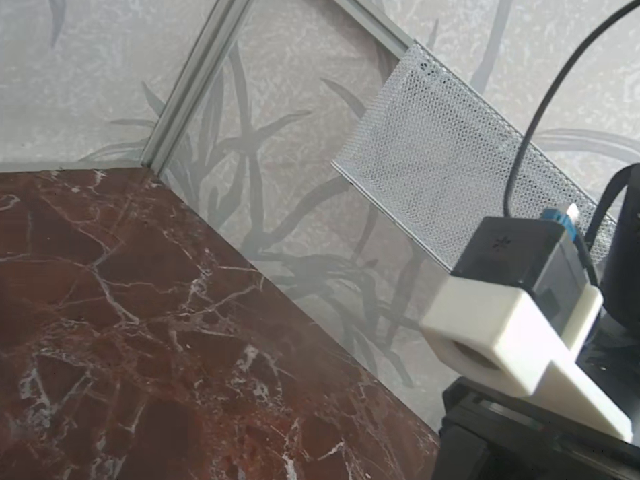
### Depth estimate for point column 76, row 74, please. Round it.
Maybe 24 in.

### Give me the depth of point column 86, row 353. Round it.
It's about 16 in away.

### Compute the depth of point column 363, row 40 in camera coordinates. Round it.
I'd estimate 28 in.

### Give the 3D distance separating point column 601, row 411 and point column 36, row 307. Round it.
18 in or so.

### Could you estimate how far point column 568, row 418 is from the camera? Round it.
Roughly 7 in.

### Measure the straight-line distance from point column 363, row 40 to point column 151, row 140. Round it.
Just about 15 in.

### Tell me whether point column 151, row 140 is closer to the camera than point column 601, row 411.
no

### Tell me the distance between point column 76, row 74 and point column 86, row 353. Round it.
approx 14 in

